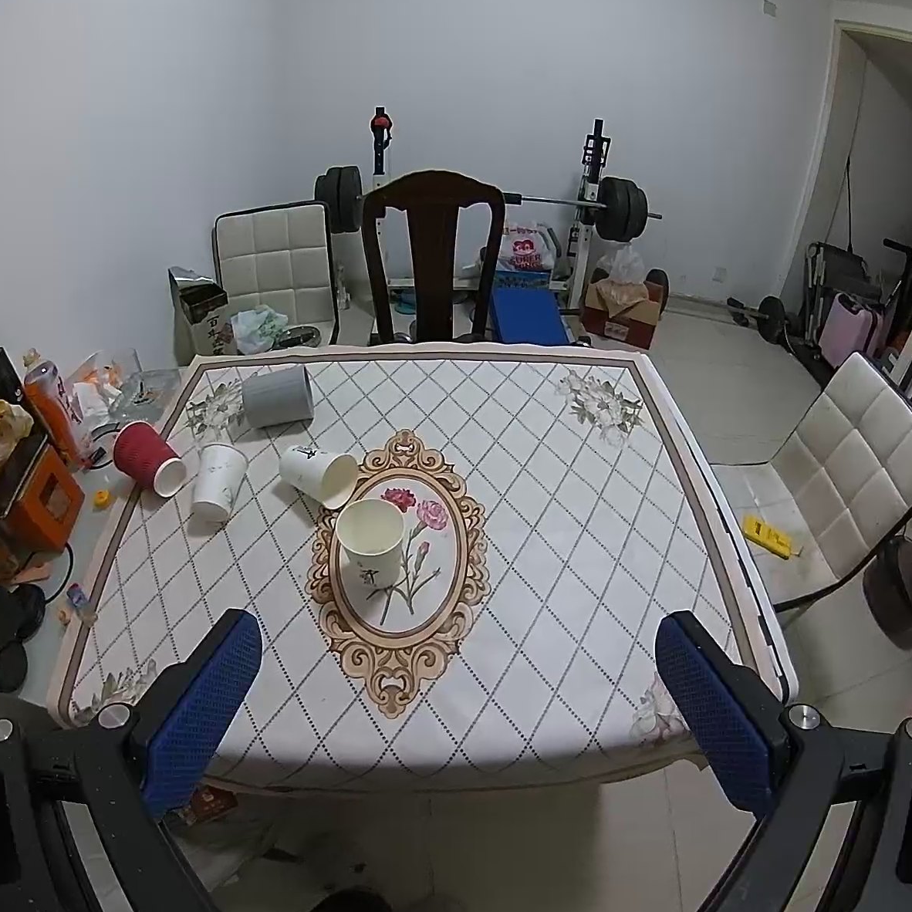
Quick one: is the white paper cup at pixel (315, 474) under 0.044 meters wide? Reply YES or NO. NO
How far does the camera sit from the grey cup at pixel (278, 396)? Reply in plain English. It's roughly 0.660 meters from the lens.
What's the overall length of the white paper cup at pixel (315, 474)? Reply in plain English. That's around 0.102 meters.
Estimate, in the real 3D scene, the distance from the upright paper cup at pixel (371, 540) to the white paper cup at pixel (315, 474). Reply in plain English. The distance is about 0.134 meters.
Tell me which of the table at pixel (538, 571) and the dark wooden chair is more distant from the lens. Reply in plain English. The dark wooden chair is the more distant one.
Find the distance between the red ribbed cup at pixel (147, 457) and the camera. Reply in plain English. It's 0.569 meters away.
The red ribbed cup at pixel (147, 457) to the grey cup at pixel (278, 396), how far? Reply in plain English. Straight line: 0.215 meters.
